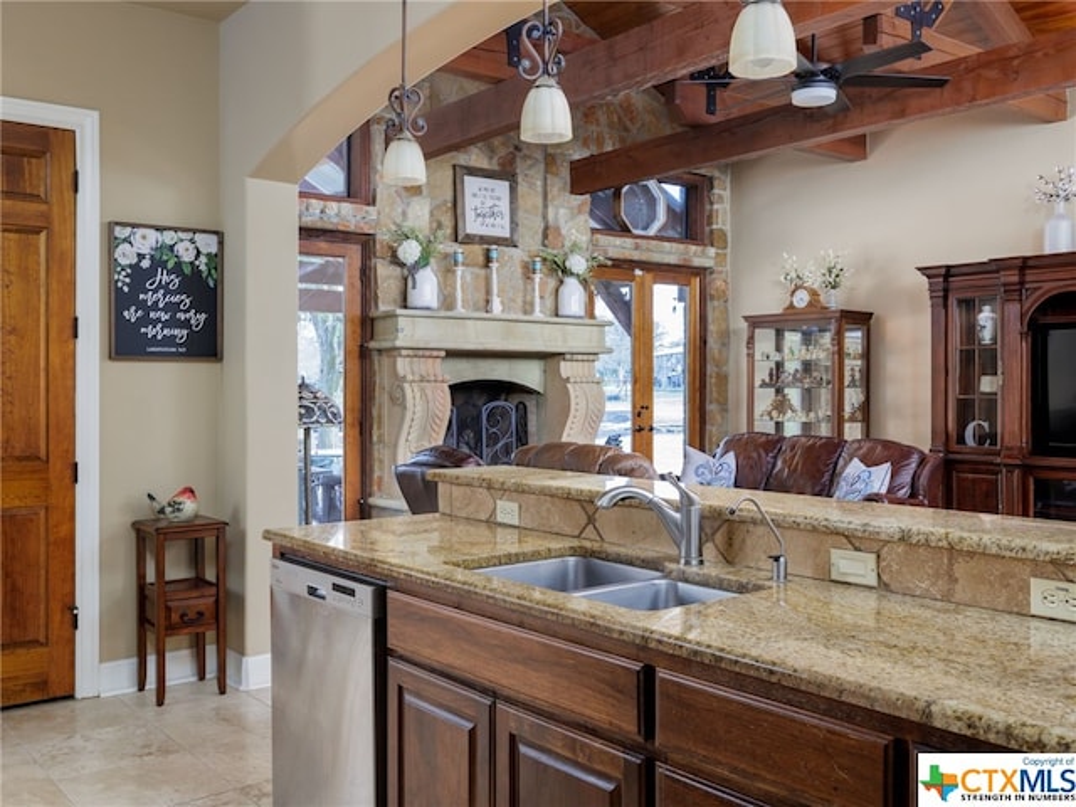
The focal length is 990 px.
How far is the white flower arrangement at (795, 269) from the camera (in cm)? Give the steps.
Edges: (792, 254), (792, 289)
Actual size ≈ 27.6 cm
Size in pixels = 289 - 254 = 35 px
Distance from the camera = focal length · actual size / size in pixels = 990 · 27.6 / 35 = 780.7 cm
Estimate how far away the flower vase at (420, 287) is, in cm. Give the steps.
Edges: (426, 265), (426, 310)
Actual size ≈ 29.4 cm
Size in pixels = 310 - 265 = 45 px
Distance from the camera = focal length · actual size / size in pixels = 990 · 29.4 / 45 = 646.8 cm
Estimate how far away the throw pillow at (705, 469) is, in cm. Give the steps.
Edges: (682, 464), (736, 471)
Actual size ≈ 33.8 cm
Size in pixels = √((736 - 682)² + (471 - 464)²) = 54 px
Distance from the camera = focal length · actual size / size in pixels = 990 · 33.8 / 54 = 619.7 cm
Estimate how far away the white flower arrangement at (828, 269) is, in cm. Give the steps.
Edges: (830, 249), (830, 290)
Actual size ≈ 31.6 cm
Size in pixels = 290 - 249 = 41 px
Distance from the camera = focal length · actual size / size in pixels = 990 · 31.6 / 41 = 763.0 cm
